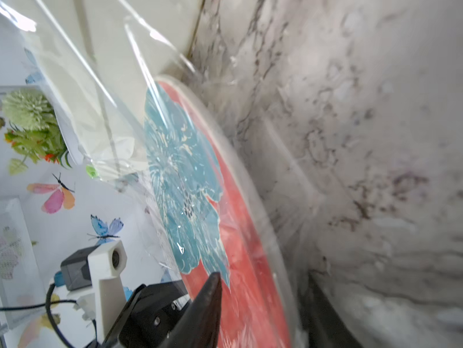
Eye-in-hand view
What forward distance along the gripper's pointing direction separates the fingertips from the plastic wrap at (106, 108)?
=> 10.3 cm
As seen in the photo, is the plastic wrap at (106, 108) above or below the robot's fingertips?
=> above
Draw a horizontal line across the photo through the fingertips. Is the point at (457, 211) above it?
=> yep
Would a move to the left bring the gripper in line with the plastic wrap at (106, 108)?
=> yep
